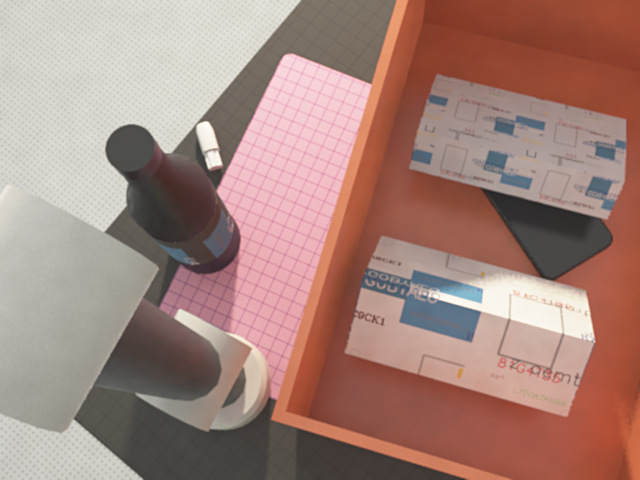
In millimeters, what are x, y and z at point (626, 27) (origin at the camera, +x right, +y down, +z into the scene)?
(245, -170, 667)

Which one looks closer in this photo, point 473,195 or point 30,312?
point 30,312

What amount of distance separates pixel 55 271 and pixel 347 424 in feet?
1.477

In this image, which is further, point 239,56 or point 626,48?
point 239,56

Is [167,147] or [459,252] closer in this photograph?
[459,252]

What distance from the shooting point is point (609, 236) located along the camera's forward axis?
0.686 metres

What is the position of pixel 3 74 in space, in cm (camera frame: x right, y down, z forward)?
(-67.8, -35.4, 178.4)

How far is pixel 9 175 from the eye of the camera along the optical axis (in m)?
1.728

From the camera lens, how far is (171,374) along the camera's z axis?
1.352 ft

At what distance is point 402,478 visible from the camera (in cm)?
66.2

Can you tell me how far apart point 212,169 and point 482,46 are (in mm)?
264

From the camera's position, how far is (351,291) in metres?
0.697

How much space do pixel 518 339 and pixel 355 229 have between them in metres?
0.150

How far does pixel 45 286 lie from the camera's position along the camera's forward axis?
0.255m

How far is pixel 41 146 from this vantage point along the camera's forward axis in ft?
5.705

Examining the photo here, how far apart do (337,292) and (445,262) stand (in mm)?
87

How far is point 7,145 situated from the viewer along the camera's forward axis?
5.723 ft
